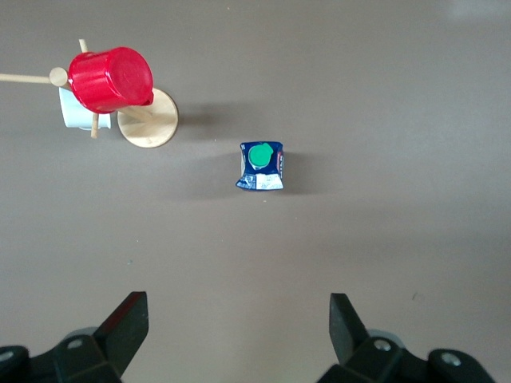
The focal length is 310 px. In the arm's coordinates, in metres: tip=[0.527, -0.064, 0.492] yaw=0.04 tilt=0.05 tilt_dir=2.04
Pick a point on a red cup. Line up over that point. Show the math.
Red cup: pixel (110, 80)
Where the gripper would land: (259, 215)
Error right in the image ≈ -0.162 m
Error up in the image ≈ 0.189 m
Image right, in the arm's axes = (cos(yaw), sin(yaw)) = (cos(0.04), sin(0.04)) = (0.999, 0.040)
Image up, in the arm's axes = (-sin(yaw), cos(yaw)) = (-0.040, 0.999)
Move = error right × image right + error up × image up = -0.162 × (0.999, 0.040) + 0.189 × (-0.040, 0.999) = (-0.169, 0.182) m
New position = tip + move = (0.527, -0.064) + (-0.169, 0.182) = (0.358, 0.118) m
Length of the move = √((-0.169)² + 0.182²) = 0.248 m
Lined up before the move (within 0.02 m)? 0.248 ≥ 0.02, so no
